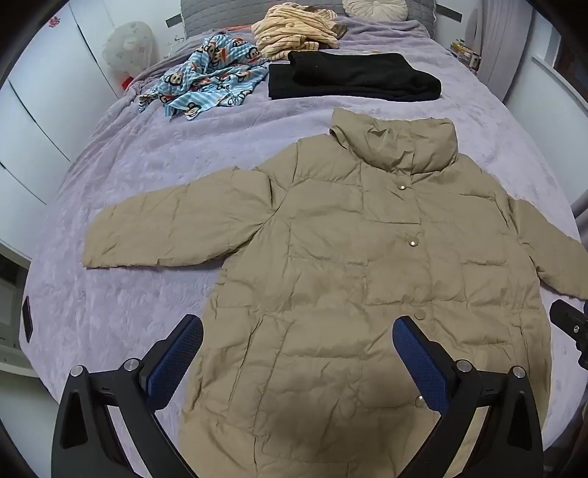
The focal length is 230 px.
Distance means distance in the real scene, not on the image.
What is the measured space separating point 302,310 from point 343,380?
92 mm

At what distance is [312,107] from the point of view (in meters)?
0.42

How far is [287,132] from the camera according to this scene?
40.1 centimetres

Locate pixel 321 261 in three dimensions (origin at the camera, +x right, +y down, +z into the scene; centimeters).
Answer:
(3.1, 1.2, 27.8)

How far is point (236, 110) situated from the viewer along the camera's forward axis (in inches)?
17.29

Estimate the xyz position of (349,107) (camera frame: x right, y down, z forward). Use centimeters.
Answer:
(11.7, -31.5, 41.8)

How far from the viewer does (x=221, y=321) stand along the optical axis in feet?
0.83

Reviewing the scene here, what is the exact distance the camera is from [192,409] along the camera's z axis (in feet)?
0.69

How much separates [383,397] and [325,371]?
0.07 meters

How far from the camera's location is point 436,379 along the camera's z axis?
0.06 meters

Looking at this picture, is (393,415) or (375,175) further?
(375,175)

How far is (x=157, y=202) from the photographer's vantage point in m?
0.35

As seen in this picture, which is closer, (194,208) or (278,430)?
(278,430)

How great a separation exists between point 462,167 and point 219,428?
53.2 cm

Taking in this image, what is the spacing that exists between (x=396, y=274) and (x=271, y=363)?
184 millimetres

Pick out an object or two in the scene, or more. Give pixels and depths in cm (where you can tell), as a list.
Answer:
- lilac bed cover (154, 157): 42.3 cm
- blue cartoon-print cloth (205, 88): 50.0 cm
- striped yellow garment (294, 29)
- folded black garment (352, 77): 44.9 cm
- beige puffer jacket (348, 264): 27.7 cm

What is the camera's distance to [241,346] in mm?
237

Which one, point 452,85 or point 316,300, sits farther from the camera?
point 452,85
